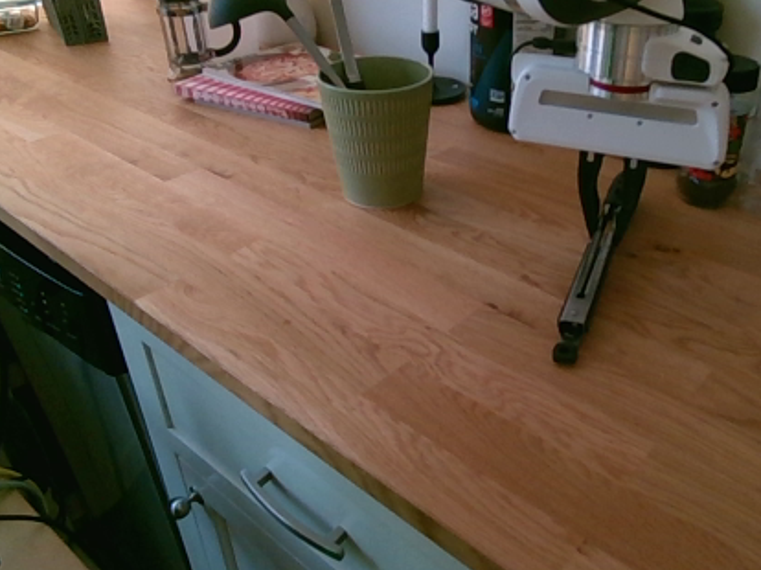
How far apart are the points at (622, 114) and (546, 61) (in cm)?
8.4
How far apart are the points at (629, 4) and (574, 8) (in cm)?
5.5
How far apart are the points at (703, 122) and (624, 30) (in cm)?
10.7
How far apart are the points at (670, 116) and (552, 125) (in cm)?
10.6
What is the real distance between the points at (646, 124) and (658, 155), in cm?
3.1
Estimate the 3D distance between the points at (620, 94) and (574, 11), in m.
0.120
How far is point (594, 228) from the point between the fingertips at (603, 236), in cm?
1.4
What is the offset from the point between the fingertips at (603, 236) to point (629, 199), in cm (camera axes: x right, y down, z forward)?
1.7, -3.4, -4.0
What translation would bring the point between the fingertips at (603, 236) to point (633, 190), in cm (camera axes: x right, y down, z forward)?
1.9, -4.2, -4.6
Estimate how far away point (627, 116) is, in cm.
63.7
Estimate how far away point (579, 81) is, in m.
0.638
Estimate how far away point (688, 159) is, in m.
0.634
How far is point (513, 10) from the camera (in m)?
0.554
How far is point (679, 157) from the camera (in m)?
0.636
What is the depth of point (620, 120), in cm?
64.1
